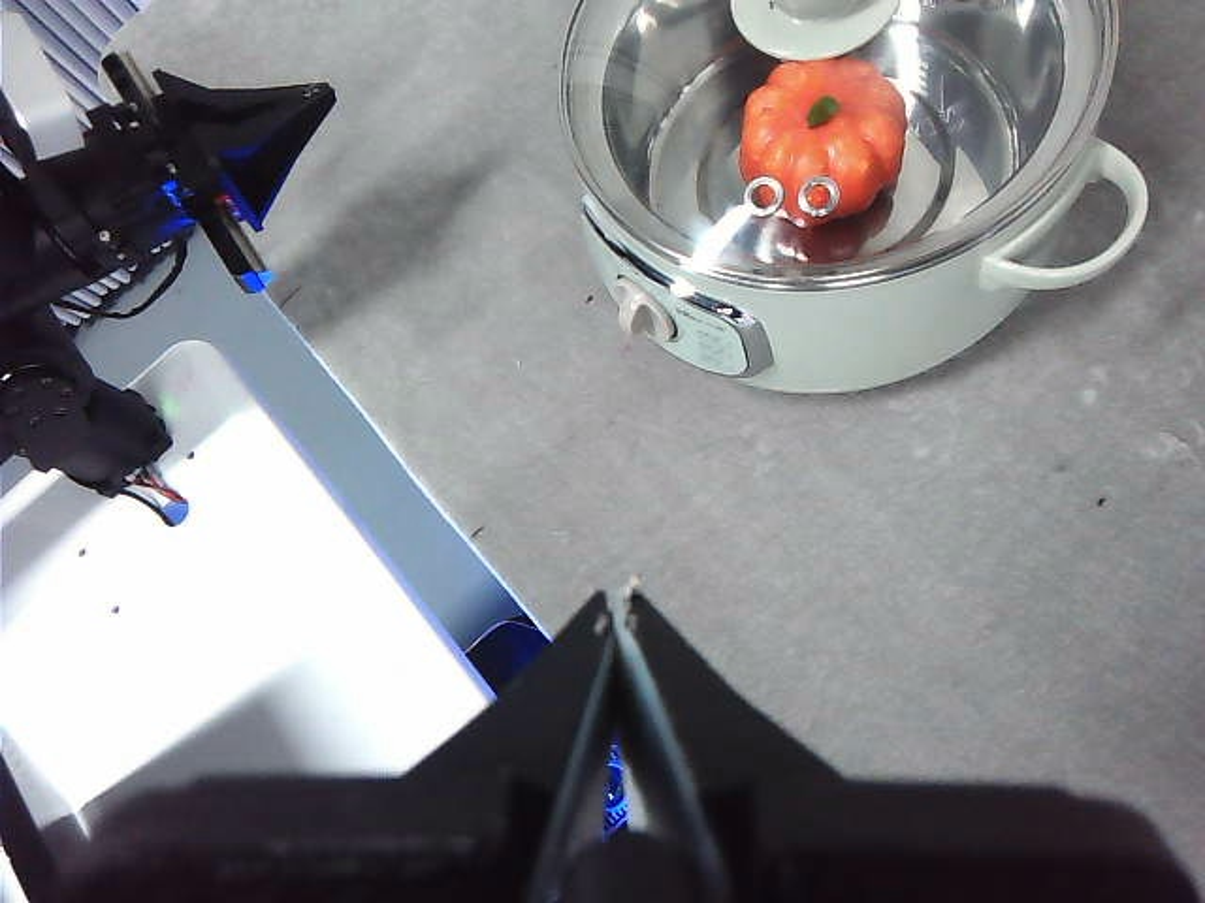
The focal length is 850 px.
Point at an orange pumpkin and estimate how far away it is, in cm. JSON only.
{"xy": [825, 117], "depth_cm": 39.6}
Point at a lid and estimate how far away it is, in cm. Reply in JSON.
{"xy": [1002, 104], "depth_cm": 43.5}
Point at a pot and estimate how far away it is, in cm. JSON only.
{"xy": [859, 301], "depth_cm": 35.4}
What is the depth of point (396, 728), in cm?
46.1
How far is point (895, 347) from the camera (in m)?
0.394
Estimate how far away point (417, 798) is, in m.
0.056
